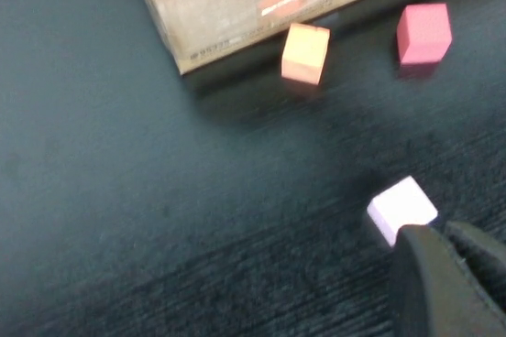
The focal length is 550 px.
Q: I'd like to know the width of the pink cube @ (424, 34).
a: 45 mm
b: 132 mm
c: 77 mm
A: a
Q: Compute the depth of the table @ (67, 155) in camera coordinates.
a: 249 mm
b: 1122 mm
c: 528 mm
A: c
